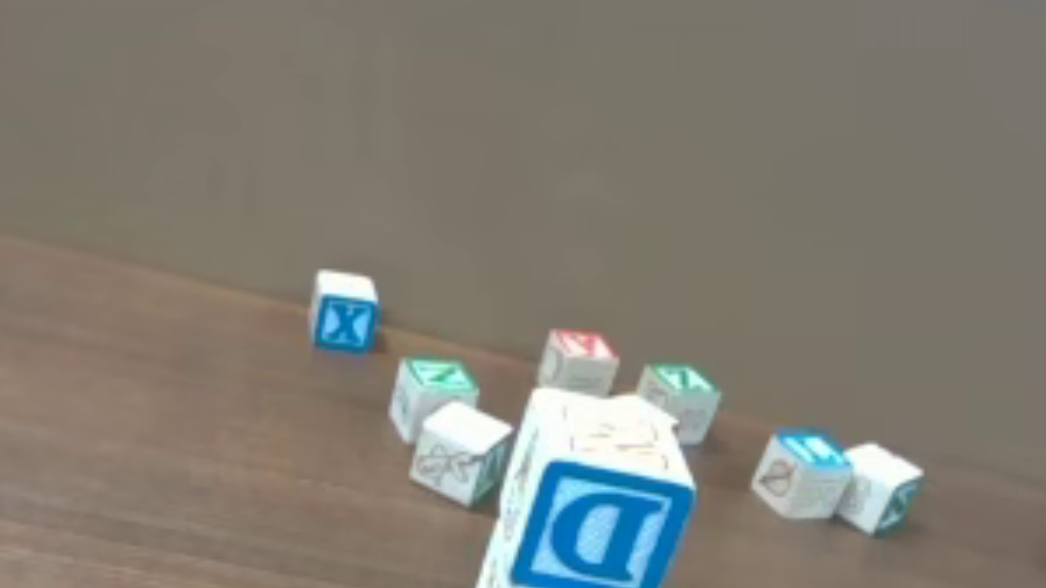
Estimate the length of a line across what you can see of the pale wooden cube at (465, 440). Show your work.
Actual size: about 3.7 cm
Endpoints: (443, 491), (479, 411)
Apparent size = sqrt((479 - 443)^2 + (491 - 411)^2) = 88 px
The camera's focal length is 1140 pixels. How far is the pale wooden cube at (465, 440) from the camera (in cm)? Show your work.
Depth = focal length * actual size / apparent size = 1140 * 3.7 / 88 = 47.9 cm
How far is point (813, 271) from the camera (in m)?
0.591
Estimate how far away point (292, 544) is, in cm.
42.6
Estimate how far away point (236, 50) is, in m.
0.564
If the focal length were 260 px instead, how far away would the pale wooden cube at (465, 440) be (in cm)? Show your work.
Depth = focal length * actual size / apparent size = 260 * 3.7 / 88 = 10.9 cm
